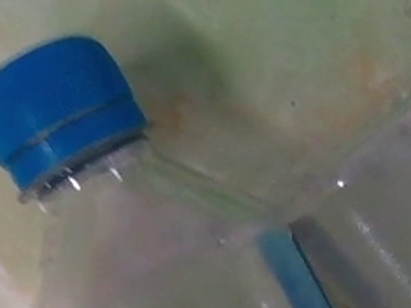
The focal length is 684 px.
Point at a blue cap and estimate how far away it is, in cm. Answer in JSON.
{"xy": [56, 111], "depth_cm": 12.5}
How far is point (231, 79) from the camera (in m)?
0.167
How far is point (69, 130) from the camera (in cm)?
12.5
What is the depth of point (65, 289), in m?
0.120
